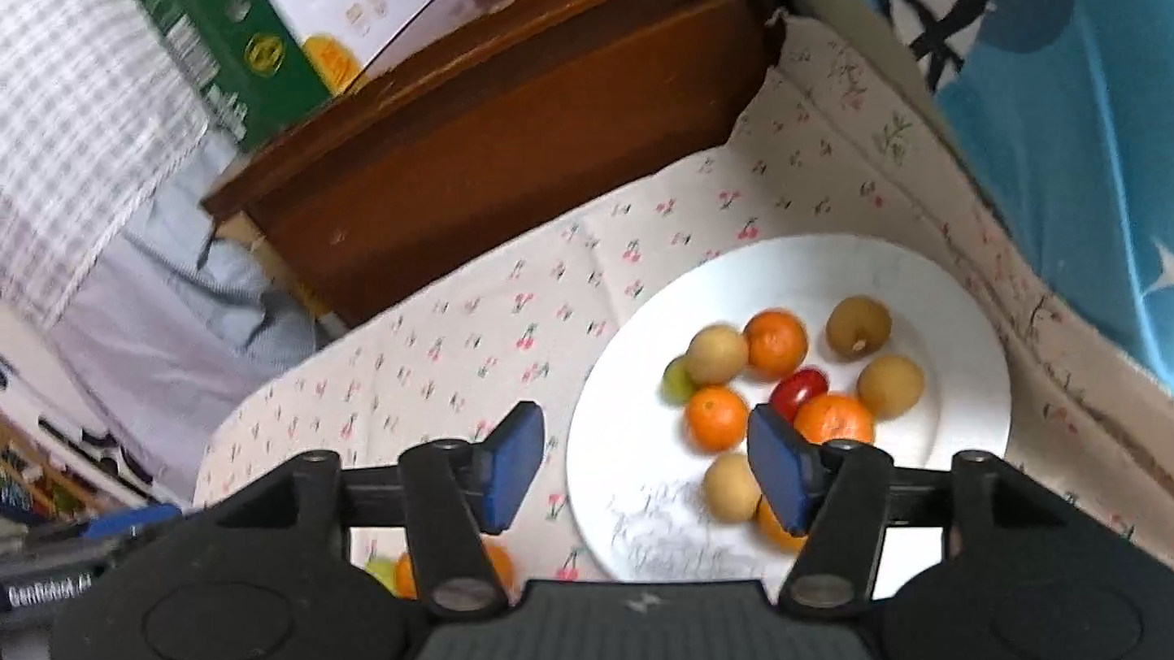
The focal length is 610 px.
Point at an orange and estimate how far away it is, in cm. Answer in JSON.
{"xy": [774, 334], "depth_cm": 26.1}
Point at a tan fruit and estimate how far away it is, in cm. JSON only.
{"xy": [892, 381], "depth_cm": 22.5}
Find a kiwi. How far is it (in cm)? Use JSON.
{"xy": [860, 323], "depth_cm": 25.1}
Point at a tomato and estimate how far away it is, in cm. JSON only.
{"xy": [806, 381], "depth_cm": 24.9}
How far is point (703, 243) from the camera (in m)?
0.37
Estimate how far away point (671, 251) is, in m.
0.37
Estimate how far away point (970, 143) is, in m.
0.18
